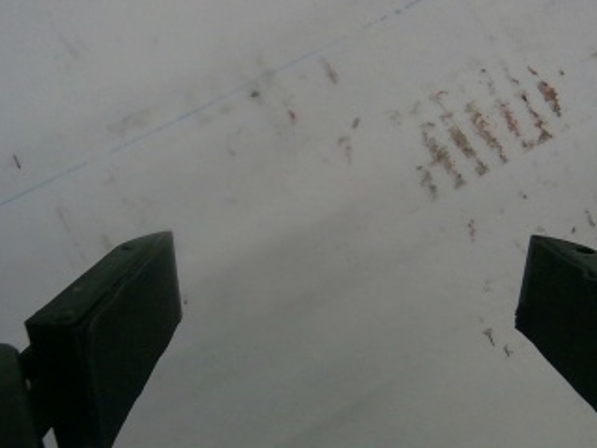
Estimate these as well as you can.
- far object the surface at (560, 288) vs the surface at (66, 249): surface at (66, 249)
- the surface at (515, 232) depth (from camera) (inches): 6.6
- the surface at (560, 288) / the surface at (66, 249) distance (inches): 6.3
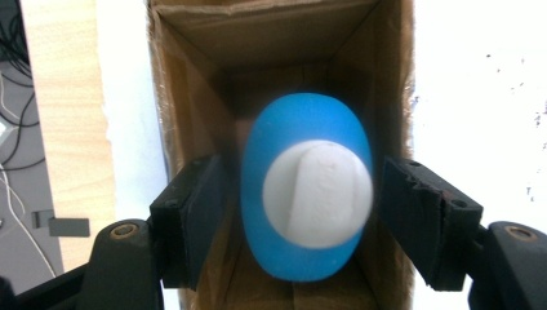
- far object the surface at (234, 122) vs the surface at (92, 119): surface at (92, 119)
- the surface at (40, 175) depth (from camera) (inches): 39.2
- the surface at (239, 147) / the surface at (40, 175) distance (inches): 42.9
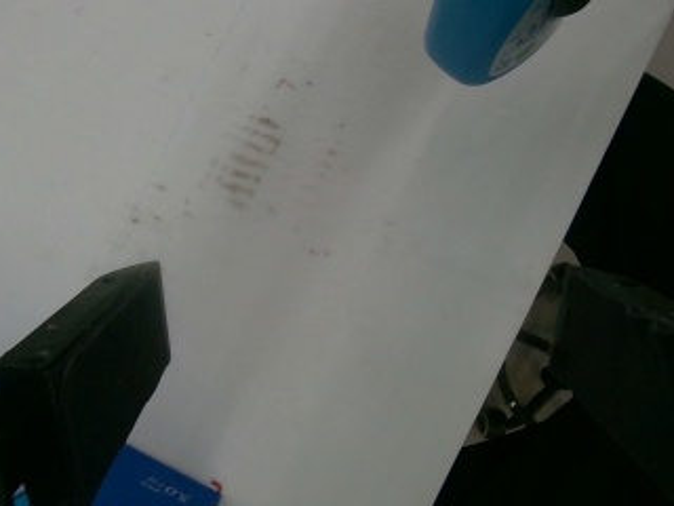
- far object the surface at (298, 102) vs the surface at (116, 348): surface at (298, 102)
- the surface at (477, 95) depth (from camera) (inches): 14.1
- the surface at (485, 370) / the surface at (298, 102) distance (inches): 9.6
